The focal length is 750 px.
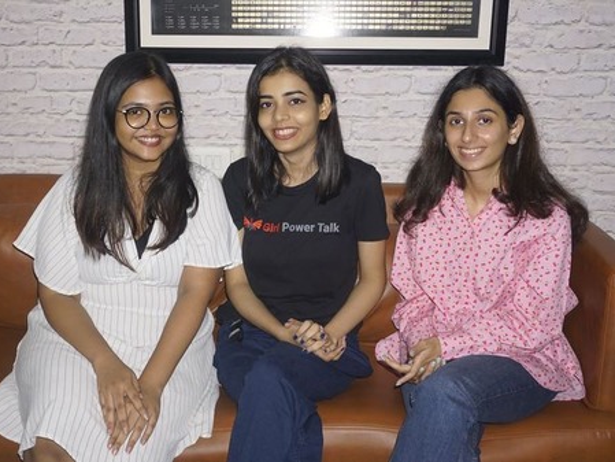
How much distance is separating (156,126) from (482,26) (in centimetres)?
120

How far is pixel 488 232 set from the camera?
1947mm

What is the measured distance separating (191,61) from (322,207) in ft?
2.80

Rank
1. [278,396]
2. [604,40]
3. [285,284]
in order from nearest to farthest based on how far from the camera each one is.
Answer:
[278,396]
[285,284]
[604,40]

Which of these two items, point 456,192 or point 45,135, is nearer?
point 456,192

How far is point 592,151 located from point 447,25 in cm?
66

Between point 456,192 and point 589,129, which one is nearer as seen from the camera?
point 456,192

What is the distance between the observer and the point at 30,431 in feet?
5.38

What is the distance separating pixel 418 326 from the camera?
6.55 ft

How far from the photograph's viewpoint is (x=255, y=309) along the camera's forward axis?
1.98 m

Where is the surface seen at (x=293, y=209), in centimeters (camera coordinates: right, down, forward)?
(-4, -6, 200)

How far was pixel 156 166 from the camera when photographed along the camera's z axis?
1.97 m

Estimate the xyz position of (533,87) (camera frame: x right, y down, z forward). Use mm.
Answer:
(750, -478, 2525)

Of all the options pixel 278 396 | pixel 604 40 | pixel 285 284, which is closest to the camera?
pixel 278 396

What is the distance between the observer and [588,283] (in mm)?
1970

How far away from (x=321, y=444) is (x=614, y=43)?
64.4 inches

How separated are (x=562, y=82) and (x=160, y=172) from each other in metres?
1.39

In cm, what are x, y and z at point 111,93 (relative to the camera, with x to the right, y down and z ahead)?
(-48, -34, 182)

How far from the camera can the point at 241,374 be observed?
6.17ft

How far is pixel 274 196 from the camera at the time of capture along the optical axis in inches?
79.7

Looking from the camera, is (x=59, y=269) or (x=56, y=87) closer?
(x=59, y=269)

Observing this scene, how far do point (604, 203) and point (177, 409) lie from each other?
1.67 meters

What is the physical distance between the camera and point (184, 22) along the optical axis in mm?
2488
